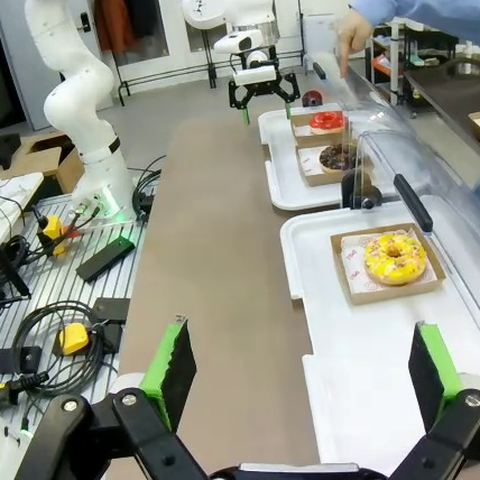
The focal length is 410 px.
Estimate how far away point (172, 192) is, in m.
0.860
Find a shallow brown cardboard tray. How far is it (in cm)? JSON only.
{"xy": [413, 288], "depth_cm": 54.8}
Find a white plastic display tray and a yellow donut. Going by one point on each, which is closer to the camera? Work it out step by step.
White plastic display tray: pixel (361, 393), depth ≈ 44.8 cm
Yellow donut: pixel (396, 258), depth ≈ 57.9 cm
Compare the depths: 44.8 < 57.9
Closer: white plastic display tray
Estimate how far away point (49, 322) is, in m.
0.768
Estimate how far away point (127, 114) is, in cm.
354.3
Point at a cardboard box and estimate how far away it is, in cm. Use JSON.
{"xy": [376, 292], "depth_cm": 54.8}
